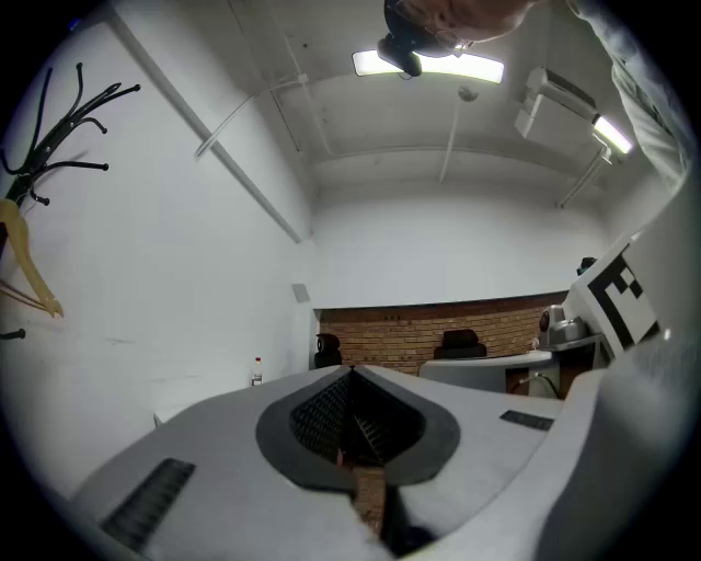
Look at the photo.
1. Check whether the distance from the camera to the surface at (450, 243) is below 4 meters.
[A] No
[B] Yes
[B] Yes
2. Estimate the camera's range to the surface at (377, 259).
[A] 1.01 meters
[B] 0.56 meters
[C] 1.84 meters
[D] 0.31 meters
[C] 1.84 meters
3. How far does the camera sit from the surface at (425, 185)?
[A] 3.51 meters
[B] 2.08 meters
[B] 2.08 meters
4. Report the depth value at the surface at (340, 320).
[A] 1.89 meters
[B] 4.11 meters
[A] 1.89 meters
